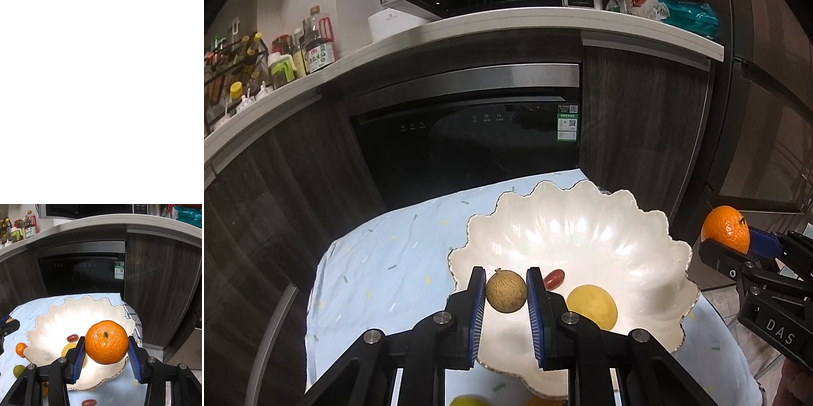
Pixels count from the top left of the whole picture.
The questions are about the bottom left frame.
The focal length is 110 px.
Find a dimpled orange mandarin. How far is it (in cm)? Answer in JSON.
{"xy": [106, 341], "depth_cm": 9.4}
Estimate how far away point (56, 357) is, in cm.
25.0
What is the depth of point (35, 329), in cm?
26.5
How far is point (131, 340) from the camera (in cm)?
10.4
